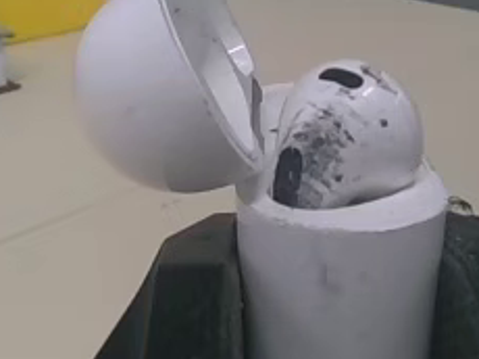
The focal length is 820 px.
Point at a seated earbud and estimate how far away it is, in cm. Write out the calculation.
Position in the image: (350, 128)
Edges: (278, 134), (421, 134)
Size in pixels = 421 - 278 = 143 px
Physical size ≈ 1.4 cm
Depth = focal length × physical size / size in pixels = 820 × 1.4 / 143 = 8.0 cm
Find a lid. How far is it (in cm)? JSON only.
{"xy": [165, 72], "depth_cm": 6.9}
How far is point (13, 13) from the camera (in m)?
0.554
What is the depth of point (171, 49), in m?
0.069
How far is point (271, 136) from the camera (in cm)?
7.5
